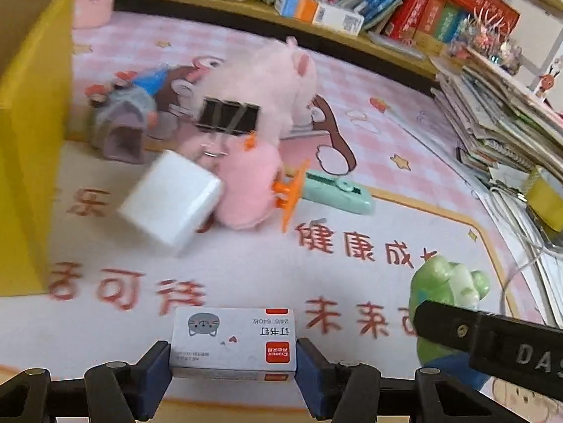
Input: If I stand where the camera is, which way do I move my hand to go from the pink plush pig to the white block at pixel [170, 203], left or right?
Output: left
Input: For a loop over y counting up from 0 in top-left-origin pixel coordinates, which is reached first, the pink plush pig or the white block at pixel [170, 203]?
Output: the pink plush pig
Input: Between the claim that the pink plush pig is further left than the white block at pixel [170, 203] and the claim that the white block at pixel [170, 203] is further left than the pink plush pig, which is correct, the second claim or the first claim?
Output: the second claim
